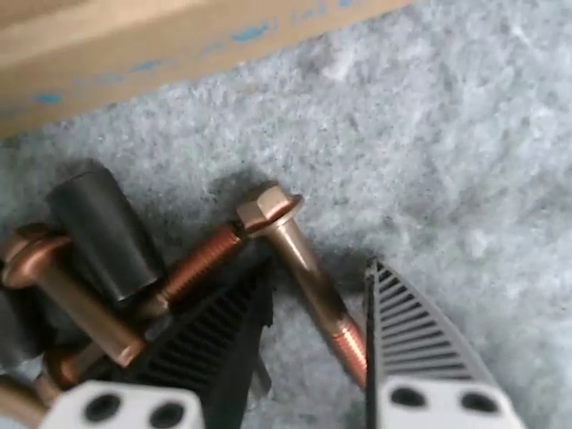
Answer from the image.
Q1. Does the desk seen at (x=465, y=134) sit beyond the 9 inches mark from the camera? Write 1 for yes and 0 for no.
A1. 0

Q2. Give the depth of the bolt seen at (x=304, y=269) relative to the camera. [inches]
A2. 5 inches

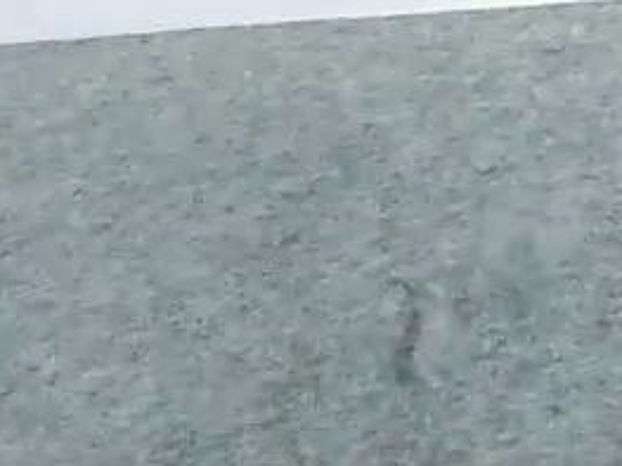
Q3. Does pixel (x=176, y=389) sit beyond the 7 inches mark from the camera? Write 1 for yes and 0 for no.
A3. 1

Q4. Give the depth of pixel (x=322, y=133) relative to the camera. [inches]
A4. 16 inches

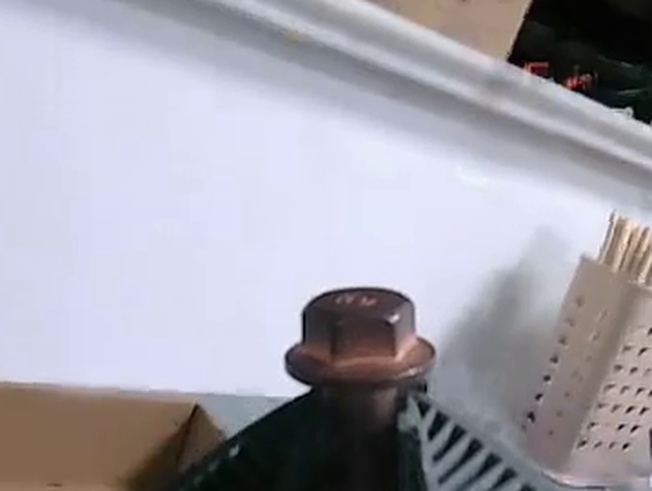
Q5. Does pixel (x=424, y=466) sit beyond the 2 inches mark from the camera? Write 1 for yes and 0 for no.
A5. 1

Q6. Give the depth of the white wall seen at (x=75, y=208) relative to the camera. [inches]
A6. 18 inches

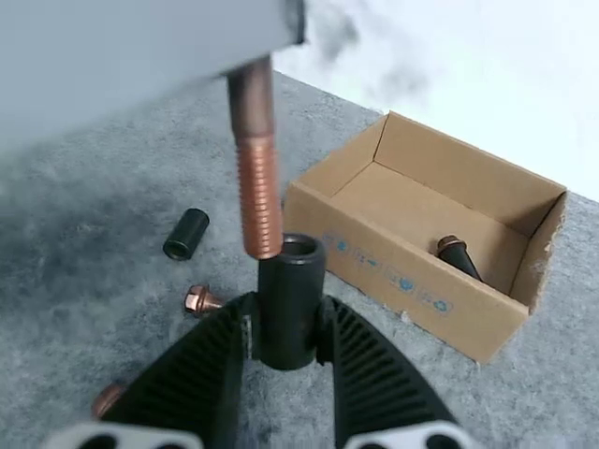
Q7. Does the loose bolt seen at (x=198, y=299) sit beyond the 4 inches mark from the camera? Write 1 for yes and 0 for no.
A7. 1

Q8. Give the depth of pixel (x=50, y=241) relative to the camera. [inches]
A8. 10 inches

